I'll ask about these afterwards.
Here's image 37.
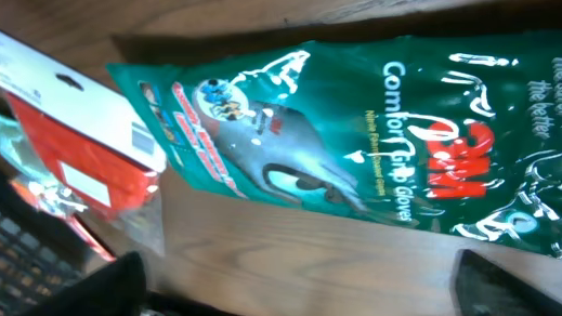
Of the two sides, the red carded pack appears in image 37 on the left.
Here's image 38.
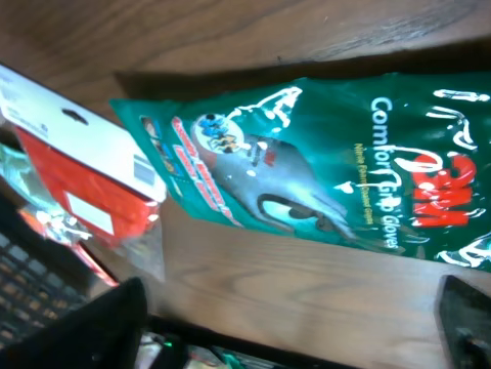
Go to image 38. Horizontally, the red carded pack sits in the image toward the left.
